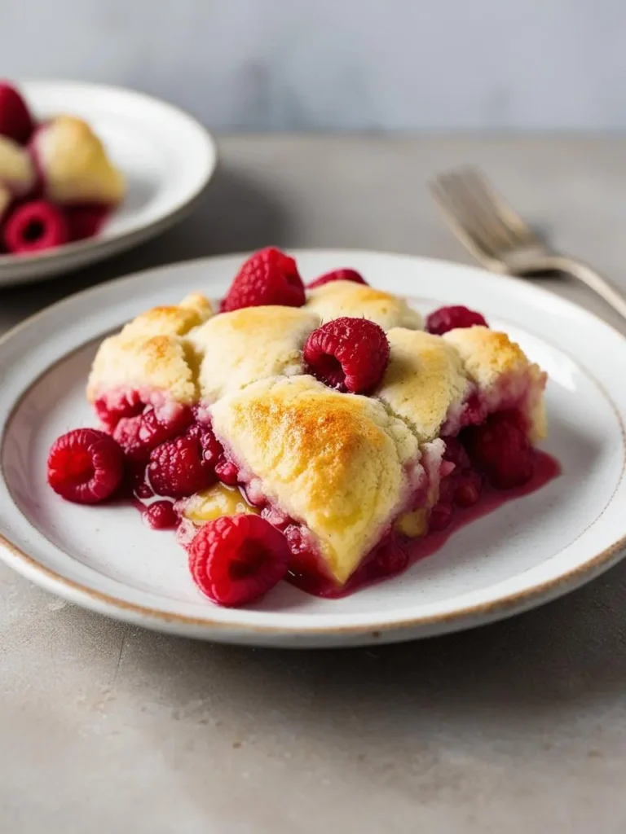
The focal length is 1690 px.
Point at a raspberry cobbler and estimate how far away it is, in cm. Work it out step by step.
Position in the image: (302, 428)
Edges: (52, 449), (543, 415)
Size in pixels = sqrt((543 - 52)^2 + (449 - 415)^2) = 492 px
Physical size ≈ 12.9 cm
Depth = focal length * physical size / size in pixels = 1690 * 12.9 / 492 = 44.3 cm
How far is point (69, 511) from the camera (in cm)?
44.2
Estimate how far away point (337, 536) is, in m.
0.409
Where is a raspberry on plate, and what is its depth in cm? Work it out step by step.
Position in the image: (238, 559)
Edges: (191, 572), (287, 545)
Size in pixels = sqrt((287 - 191)^2 + (572 - 545)^2) = 100 px
Physical size ≈ 2.4 cm
Depth = focal length * physical size / size in pixels = 1690 * 2.4 / 100 = 40.6 cm
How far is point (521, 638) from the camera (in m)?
0.412
